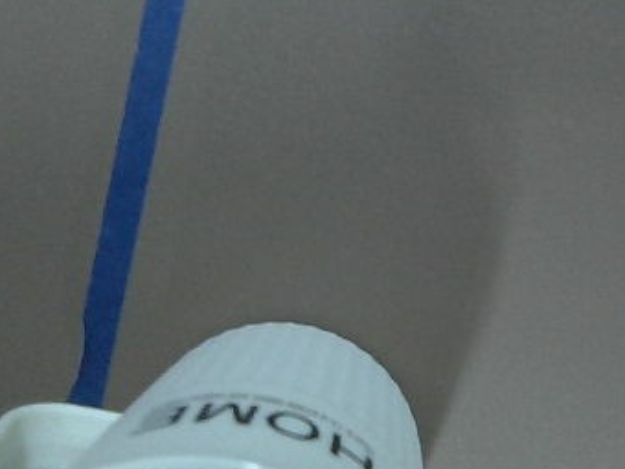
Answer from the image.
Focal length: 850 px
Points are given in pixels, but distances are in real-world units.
Next, the distance between pixel <287, 164> and pixel <52, 289>. 73 mm
How distant is pixel <379, 333> from pixel <392, 173>? 43 mm
How far back from the lens is pixel <45, 449>? 232 mm
What's the distance from my viewpoint to pixel <364, 166>? 223 mm
how far is it pixel <87, 256> to pixel <364, 166> 79 mm
What's the camera depth reading for pixel <52, 289>? 238 mm
How far away does pixel <87, 256> sit from the point where this was shot? 235 mm
Compute the depth of pixel <392, 173> in camera coordinates. 223 mm
